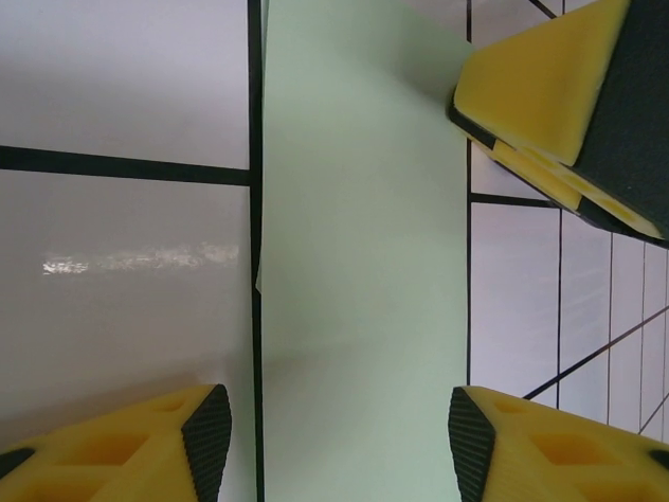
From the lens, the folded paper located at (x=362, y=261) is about 130 millimeters away.
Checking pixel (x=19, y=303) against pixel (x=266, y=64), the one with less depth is pixel (x=19, y=303).
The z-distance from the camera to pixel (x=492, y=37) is 180 millimeters.
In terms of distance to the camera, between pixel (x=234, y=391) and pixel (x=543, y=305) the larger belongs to pixel (x=543, y=305).
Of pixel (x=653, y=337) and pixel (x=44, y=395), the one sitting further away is pixel (x=653, y=337).
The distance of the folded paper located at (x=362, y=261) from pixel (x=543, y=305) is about 142 millimeters.
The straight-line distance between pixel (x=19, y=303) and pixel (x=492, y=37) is 193 millimeters.
